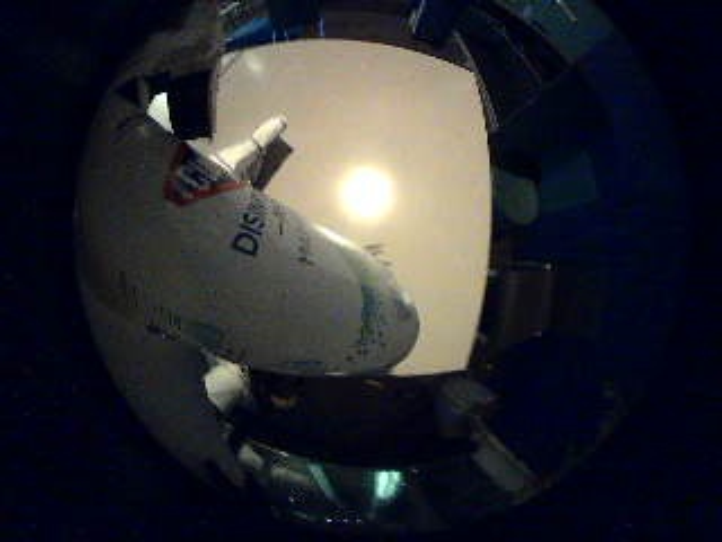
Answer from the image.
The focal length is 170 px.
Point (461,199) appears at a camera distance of 31.1 cm.
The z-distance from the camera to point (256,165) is 25.1 cm.
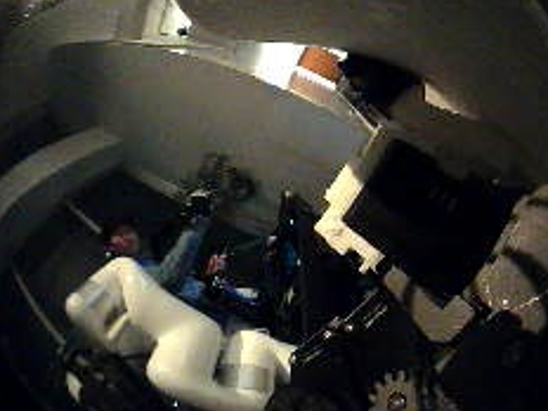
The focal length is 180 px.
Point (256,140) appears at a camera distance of 183.3 cm.
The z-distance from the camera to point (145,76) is 159.9 cm.
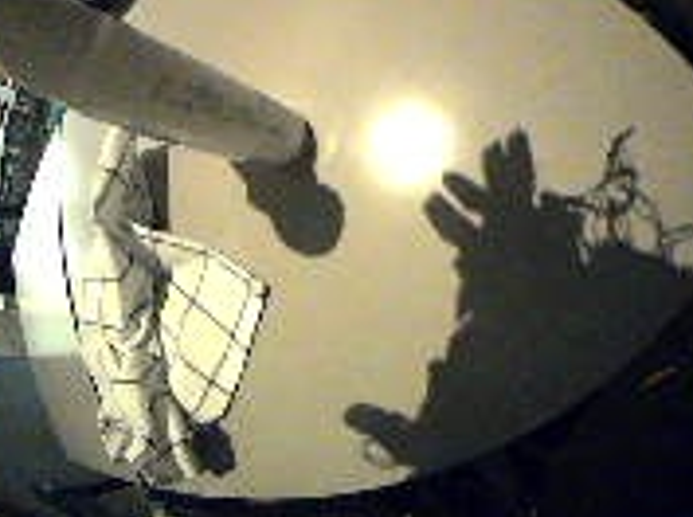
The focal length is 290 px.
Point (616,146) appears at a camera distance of 13.0 cm.
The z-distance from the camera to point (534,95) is 14.5 cm.
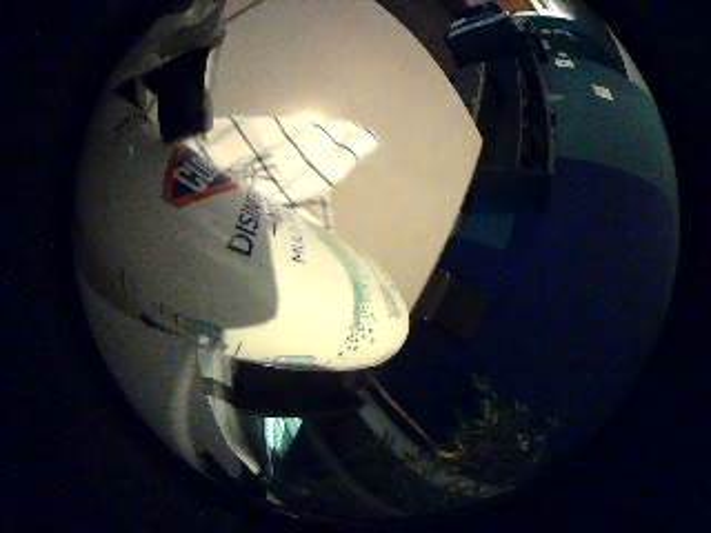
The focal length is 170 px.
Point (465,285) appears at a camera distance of 124.5 cm.
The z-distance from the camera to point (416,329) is 142.2 cm.
